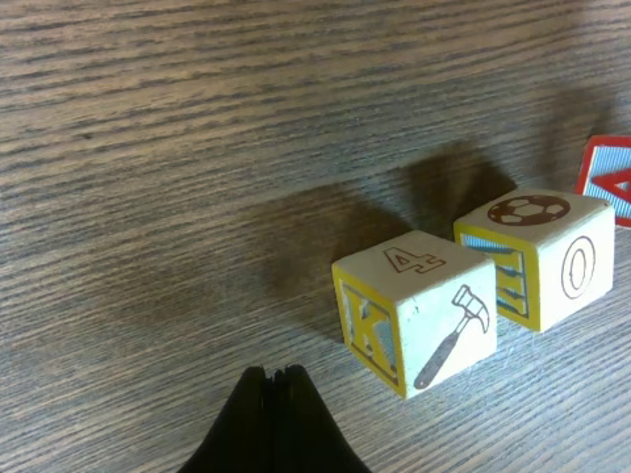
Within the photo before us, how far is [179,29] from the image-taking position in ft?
0.29

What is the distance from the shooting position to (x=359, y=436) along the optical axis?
146 millimetres

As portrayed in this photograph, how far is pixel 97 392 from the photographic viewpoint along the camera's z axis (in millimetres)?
100

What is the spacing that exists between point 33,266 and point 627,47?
0.644 ft

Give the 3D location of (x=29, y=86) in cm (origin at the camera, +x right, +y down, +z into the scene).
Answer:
(-5.6, -3.0, 7.9)

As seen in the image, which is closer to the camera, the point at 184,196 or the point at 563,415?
the point at 184,196

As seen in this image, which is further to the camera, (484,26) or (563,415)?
(563,415)

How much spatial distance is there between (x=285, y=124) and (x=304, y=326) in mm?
57

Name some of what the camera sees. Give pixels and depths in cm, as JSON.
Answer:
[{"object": "yellow hammer cube", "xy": [416, 313], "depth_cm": 10.1}, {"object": "ball cube", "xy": [539, 256], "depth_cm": 11.5}]

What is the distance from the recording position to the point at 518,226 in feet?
0.41

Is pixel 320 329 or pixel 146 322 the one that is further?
pixel 320 329

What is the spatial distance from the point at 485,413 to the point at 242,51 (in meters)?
0.16

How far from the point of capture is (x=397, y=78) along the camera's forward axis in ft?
0.38

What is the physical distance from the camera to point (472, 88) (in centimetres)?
13.0

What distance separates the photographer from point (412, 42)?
4.58 inches

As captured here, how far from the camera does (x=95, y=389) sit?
0.327 ft

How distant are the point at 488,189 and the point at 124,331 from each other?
11.7cm

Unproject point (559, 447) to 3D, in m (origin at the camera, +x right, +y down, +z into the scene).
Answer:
(0.113, 0.099, 0.208)
